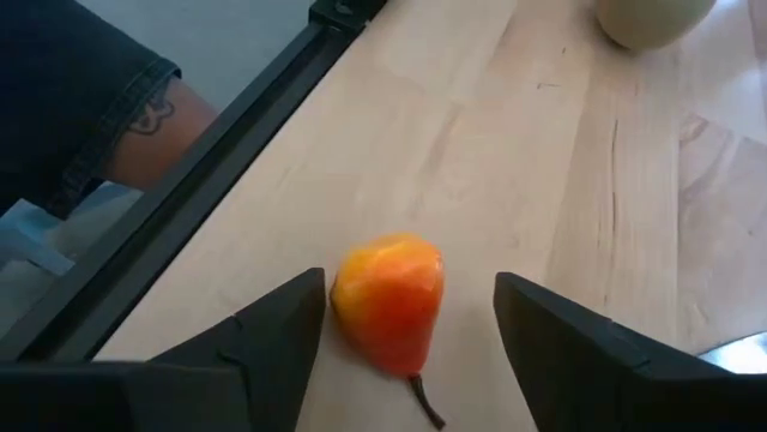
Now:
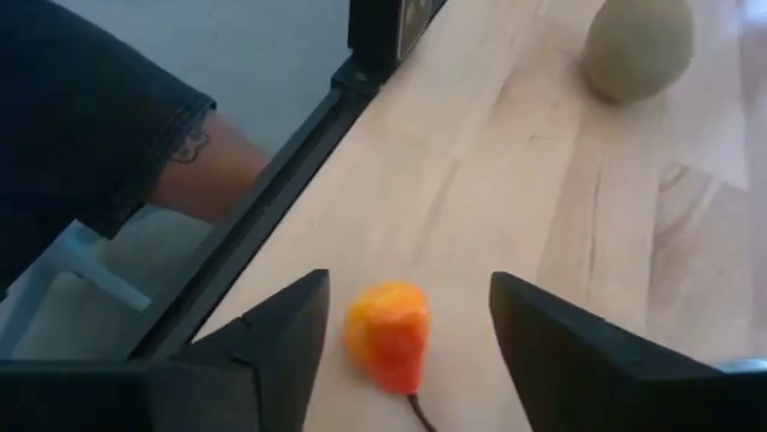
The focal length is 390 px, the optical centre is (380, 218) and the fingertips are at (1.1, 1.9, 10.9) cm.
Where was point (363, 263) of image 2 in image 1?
[350, 219]
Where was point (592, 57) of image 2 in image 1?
[604, 1]
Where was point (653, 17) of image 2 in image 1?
out of view
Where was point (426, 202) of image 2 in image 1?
[423, 150]
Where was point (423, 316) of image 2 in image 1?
[436, 271]
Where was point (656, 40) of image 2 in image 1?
out of view
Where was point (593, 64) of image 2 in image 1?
[605, 8]
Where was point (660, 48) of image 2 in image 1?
out of view
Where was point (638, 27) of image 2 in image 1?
out of view
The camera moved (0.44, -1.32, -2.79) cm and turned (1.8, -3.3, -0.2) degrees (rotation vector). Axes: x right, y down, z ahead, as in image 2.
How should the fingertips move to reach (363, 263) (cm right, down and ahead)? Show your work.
Same point in image 1: (350, 219)
Lens distortion: small
With the camera's turn undone = (350, 219) rotated by (-1.8, 3.3, 0.2) degrees = (372, 231)
Shift in y = 231 - 263 = -32 px
Pixels from centre = 231 - 218 = 13 px
Depth = (focal length * move down - pixels from centre * move ahead) / shift = (390 * (-1.32) - 13 * (-2.79)) / (-32) = (-514.8 - (-36.27)) / (-32) = -478.53 / (-32) = 15.0 cm
Right of the camera = (x - centre x) * depth / focal length = (363 - 380) * 15.0 / 390 = -0.7 cm
Down from the camera = (y - centre y) * depth / focal length = (263 - 218) * 15.0 / 390 = 1.7 cm
Offset = (right, down, depth) - fingertips = (-0.7, 1.7, 15.0) - (1.1, 1.9, 10.9) = (-1.8, -0.2, 4.1) cm
If I closed now, would that point be between the fingertips? no
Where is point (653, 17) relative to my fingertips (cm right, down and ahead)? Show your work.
Same point in image 1: out of view, so can't triangulate
Depth by eye ~ 19.3 cm
Right of the camera ~ 13.7 cm
Down from the camera ~ -10.1 cm
Offset = (right, down, depth) - fingertips = (13.7, -10.1, 19.3) - (1.1, 1.9, 10.9) = (12.6, -12.0, 8.4) cm
If I closed now, would that point be between the fingertips? no
